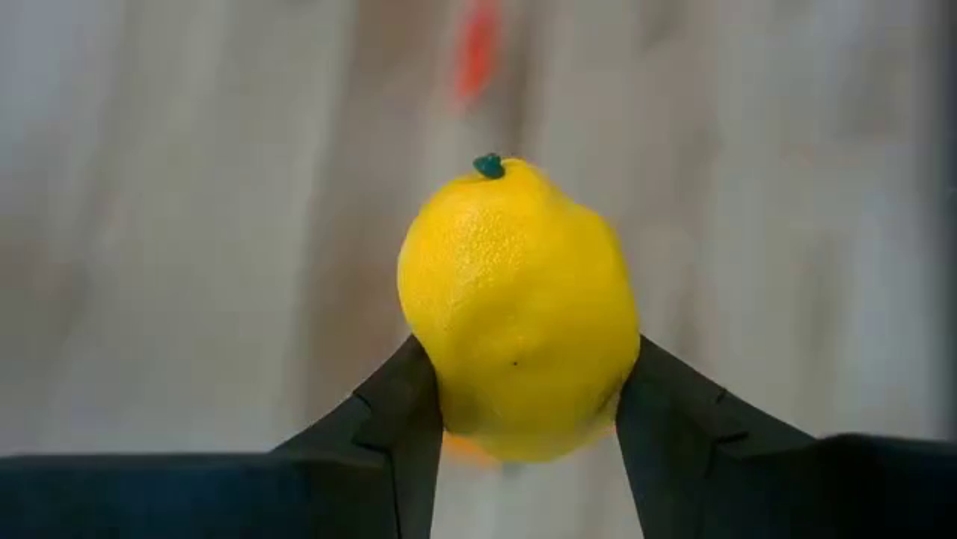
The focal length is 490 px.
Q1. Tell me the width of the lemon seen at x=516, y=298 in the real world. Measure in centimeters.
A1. 4.1 cm

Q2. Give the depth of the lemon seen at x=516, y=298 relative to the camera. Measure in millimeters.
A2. 84 mm

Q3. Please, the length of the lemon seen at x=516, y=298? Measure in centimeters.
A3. 5.7 cm

